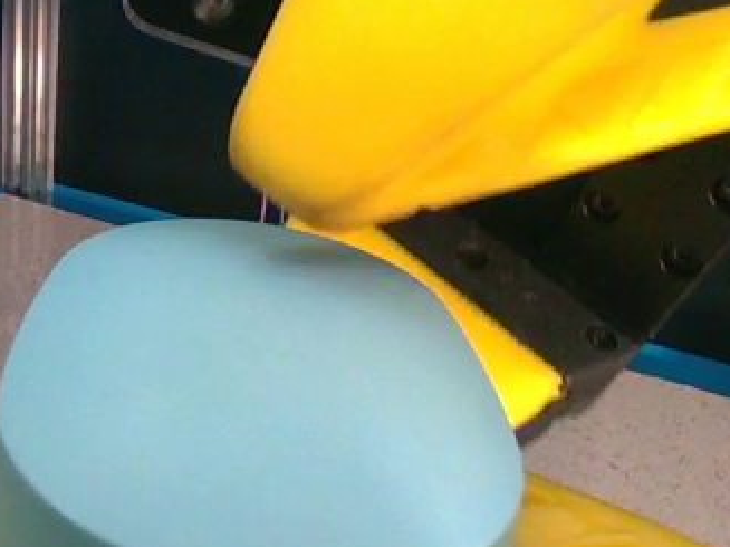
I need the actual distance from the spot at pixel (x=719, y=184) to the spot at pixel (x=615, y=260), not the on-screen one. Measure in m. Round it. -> 0.02
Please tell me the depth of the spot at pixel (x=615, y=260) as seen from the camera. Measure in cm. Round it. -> 16
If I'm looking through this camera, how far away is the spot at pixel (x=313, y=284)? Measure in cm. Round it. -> 7
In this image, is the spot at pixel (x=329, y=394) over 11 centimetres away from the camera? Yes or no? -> no
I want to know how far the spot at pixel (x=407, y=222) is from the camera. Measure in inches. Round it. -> 6
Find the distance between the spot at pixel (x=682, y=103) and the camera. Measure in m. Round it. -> 0.09
